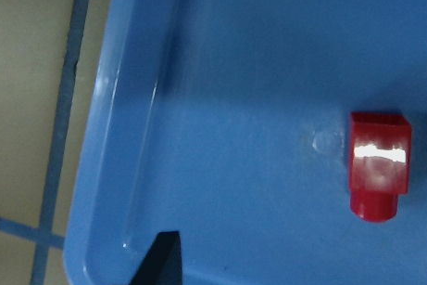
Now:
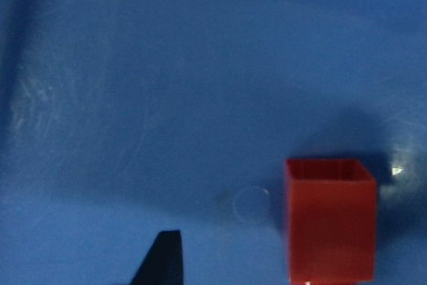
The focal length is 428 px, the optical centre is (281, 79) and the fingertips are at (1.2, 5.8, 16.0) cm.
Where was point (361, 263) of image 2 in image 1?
[399, 180]
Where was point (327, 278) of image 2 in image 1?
[375, 188]
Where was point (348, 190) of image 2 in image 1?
[393, 131]
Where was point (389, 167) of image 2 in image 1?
out of view
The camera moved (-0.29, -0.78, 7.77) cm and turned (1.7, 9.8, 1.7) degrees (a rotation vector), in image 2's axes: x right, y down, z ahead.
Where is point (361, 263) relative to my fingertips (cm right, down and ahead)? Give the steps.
Same point in image 1: (399, 180)
Lens distortion: small
Corrected for the turn = (399, 180) rotated by (-1.7, -9.8, -1.7) degrees = (327, 188)
Disparity in y = 188 − 263 = -75 px
Pixels from centre = 188 − 79 = 109 px
Depth = (focal length × move down − pixels from centre × move ahead) ÷ disparity = (428 × (-0.78) − 109 × 7.77) ÷ (-75) = (-333.84 − 846.93) ÷ (-75) = -1180.77 ÷ (-75) = 15.7 cm
Right of the camera = (x − centre x) × depth ÷ focal length = (361 − 281) × 15.7 ÷ 428 = 2.9 cm
Down from the camera = (y − centre y) × depth ÷ focal length = (263 − 79) × 15.7 ÷ 428 = 6.7 cm
From the fingertips = (right, down, depth) − fingertips = (2.9, 6.7, 15.7) − (1.2, 5.8, 16.0) = (1.7, 0.9, -0.3) cm
Between the fingers? yes
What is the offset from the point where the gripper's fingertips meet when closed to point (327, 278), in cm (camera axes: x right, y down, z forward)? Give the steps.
Same point in image 1: (375, 188)
Lens distortion: small
Corrected for the turn = (375, 188) rotated by (-1.7, -9.8, -1.7) degrees = (304, 197)
Disparity in y = 197 − 278 = -81 px
Pixels from centre = 197 − 79 = 118 px
Depth = (focal length × move down − pixels from centre × move ahead) ÷ disparity = (428 × (-0.78) − 118 × 7.77) ÷ (-81) = (-333.84 − 916.86) ÷ (-81) = -1250.7 ÷ (-81) = 15.4 cm
Right of the camera = (x − centre x) × depth ÷ focal length = (327 − 281) × 15.4 ÷ 428 = 1.7 cm
Down from the camera = (y − centre y) × depth ÷ focal length = (278 − 79) × 15.4 ÷ 428 = 7.2 cm
From the fingertips = (right, down, depth) − fingertips = (1.7, 7.2, 15.4) − (1.2, 5.8, 16.0) = (0.5, 1.4, -0.6) cm
Between the fingers? maybe
